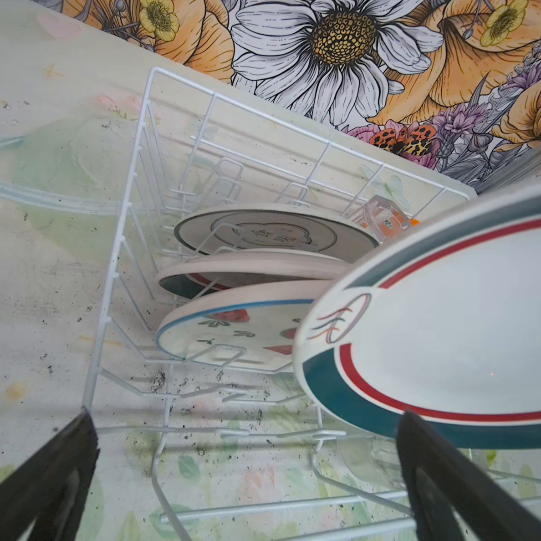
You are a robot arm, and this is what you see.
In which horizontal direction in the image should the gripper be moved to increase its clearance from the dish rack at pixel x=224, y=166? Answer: right
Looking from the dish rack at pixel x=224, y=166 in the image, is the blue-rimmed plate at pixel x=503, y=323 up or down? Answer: down
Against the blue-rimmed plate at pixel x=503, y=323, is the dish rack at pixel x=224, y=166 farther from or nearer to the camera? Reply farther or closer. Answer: farther
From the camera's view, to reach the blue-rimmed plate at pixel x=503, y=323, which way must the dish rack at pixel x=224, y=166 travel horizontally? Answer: right
